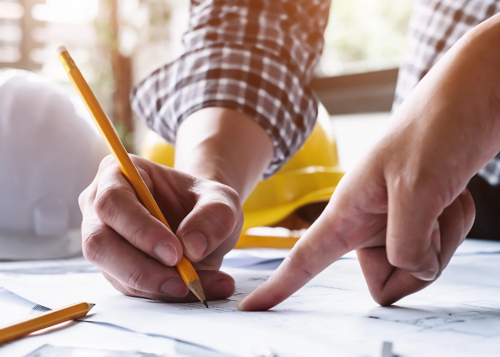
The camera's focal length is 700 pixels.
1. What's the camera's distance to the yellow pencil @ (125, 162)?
about 40.3 cm
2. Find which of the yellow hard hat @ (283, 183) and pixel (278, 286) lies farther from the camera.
the yellow hard hat @ (283, 183)
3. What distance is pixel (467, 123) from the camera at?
about 31.5 cm
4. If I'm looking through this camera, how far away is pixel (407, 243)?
about 32.3 cm
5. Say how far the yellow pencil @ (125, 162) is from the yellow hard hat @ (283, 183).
about 39.1 cm
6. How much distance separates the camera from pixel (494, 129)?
about 32.1 cm
